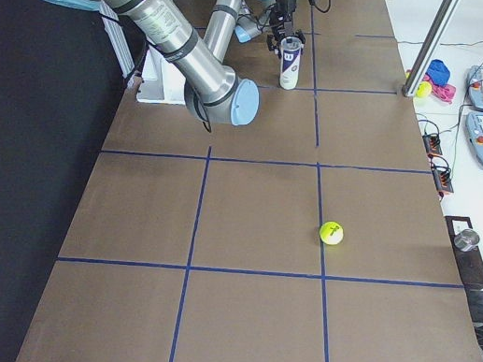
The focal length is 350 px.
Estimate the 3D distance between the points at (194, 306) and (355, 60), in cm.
124.5
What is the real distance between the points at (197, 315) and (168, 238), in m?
0.252
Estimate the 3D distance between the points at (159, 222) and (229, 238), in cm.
23.3
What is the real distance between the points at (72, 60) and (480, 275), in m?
1.493
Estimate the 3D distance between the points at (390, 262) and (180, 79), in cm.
100.9
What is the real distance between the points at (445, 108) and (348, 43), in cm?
53.2
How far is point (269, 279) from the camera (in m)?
1.004
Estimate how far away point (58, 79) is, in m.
1.106
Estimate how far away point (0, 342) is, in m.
0.967
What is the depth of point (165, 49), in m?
0.725
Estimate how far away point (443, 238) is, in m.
1.077
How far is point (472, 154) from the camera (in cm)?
139.2
